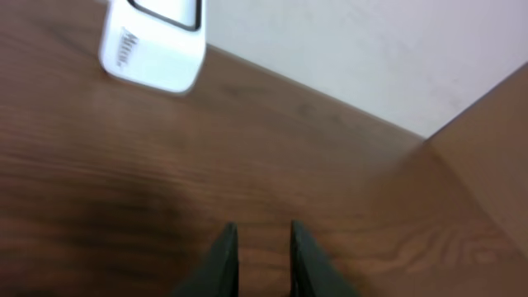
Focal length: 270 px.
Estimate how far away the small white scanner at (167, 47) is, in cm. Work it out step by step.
Actual size ≈ 9.3 cm
Opposite edges: (101, 47), (205, 47)
Apparent size = 205 - 101 = 104 px
Distance from the camera = focal length * actual size / apparent size = 270 * 9.3 / 104 = 24.1 cm
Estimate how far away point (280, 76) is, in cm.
48.9
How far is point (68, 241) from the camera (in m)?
0.155
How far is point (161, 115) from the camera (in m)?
0.268
